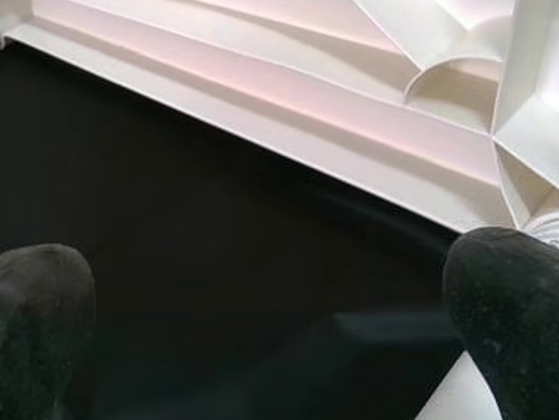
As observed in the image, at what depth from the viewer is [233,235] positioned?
0.337 m

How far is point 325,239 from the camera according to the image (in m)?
0.327

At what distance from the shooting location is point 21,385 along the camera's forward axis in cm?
7.0

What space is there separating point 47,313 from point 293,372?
8.07 inches

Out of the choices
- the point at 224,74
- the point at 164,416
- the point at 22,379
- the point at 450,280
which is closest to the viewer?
the point at 22,379

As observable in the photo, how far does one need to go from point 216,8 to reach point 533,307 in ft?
0.973

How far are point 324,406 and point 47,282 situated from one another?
19.7 centimetres

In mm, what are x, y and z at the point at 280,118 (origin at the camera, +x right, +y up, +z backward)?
(0, 54, -359)

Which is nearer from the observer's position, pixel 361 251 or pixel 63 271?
pixel 63 271

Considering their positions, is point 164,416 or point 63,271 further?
point 164,416

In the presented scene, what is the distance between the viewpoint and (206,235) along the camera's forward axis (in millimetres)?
340

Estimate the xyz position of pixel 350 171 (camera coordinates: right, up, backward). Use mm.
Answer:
(39, 21, -342)

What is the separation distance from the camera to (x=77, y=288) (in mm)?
91

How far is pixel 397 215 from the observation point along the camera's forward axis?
334 millimetres

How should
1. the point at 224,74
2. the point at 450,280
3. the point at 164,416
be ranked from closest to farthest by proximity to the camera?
the point at 450,280 → the point at 164,416 → the point at 224,74

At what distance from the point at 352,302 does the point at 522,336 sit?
215mm

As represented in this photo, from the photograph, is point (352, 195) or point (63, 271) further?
point (352, 195)

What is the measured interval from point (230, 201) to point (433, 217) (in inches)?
4.53

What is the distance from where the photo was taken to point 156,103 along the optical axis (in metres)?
0.453

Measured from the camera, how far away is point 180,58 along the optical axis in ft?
1.244

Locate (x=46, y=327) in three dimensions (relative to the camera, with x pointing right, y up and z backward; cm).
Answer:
(-3.1, -1.6, -7.7)

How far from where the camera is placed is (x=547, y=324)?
7.8cm

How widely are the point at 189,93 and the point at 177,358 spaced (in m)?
0.187
